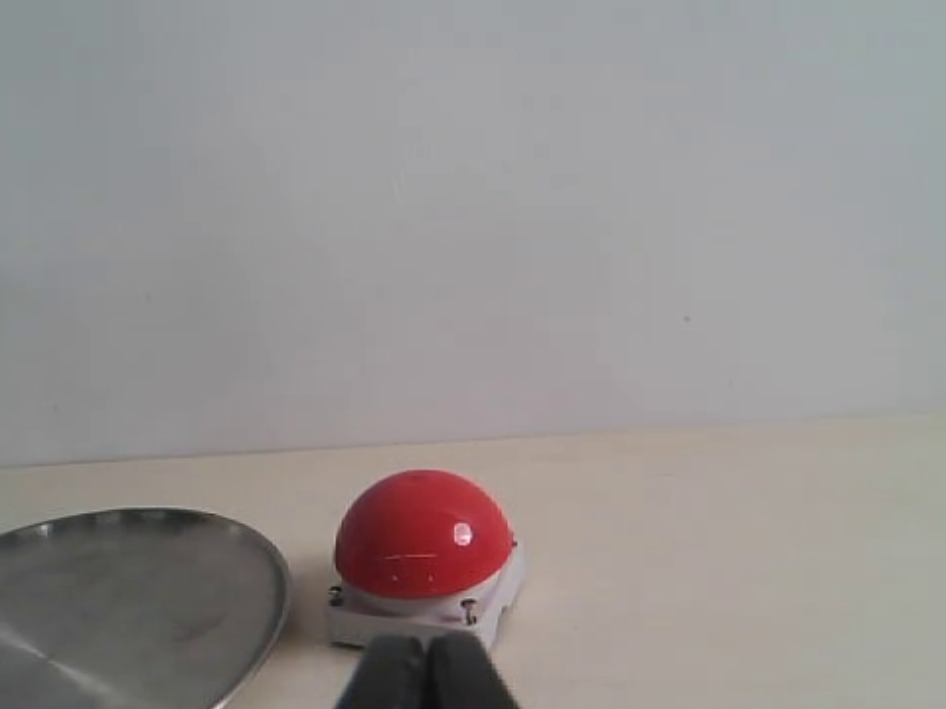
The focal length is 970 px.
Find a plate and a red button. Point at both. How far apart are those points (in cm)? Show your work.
Plate: pixel (38, 660), depth: about 50.6 cm
Red button: pixel (425, 534), depth: about 46.5 cm
Gap in the image plane: about 21.1 cm
Depth gap = 50.6 - 46.5 = 4.1 cm
Distance = sqrt(gap in the image plane^2 + depth gap^2) = sqrt(21.1^2 + 4.1^2) = 21.5 cm
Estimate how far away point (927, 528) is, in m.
0.54
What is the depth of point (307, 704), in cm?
45.5
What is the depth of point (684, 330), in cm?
65.7
